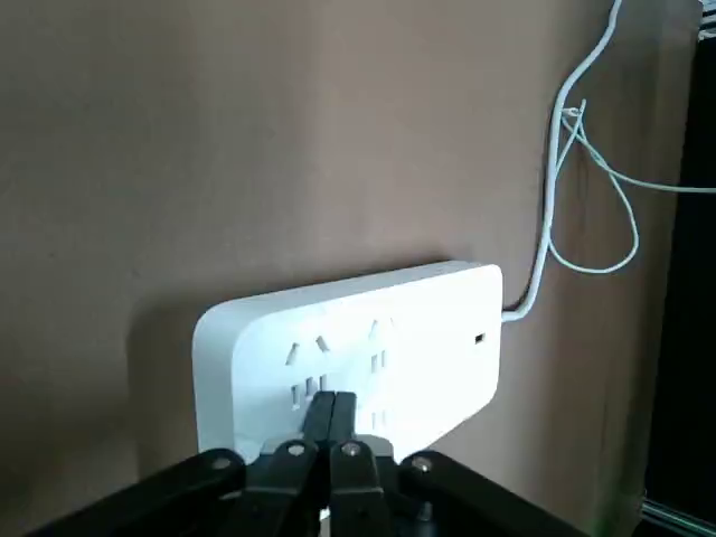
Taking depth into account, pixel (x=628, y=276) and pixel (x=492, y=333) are 20.9 in apart.
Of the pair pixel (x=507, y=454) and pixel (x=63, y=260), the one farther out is pixel (x=507, y=454).
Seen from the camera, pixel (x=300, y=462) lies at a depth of 4.1 in.
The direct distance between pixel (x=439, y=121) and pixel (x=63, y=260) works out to 7.8 in.
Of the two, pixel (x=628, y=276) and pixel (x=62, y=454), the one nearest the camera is pixel (x=62, y=454).
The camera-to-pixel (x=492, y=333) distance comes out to 10.0 in.
